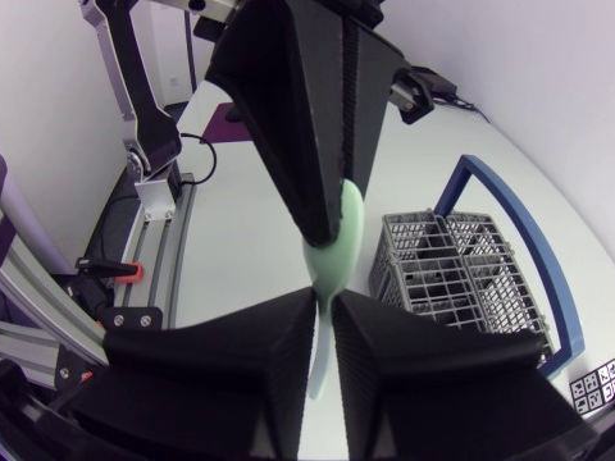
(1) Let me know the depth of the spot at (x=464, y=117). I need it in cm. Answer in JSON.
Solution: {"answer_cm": 81.9}
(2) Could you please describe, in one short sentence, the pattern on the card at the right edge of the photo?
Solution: It has a grid of black and white square markers.
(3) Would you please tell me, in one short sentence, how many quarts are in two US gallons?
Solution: There are 8 quarts in two US gallons.
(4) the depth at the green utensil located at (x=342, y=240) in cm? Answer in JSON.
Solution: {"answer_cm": 9.0}
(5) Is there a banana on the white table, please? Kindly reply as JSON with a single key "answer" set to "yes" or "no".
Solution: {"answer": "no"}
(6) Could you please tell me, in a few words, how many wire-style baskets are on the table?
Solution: One basket
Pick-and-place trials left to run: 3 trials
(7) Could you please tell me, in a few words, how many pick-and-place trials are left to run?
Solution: 3 trials
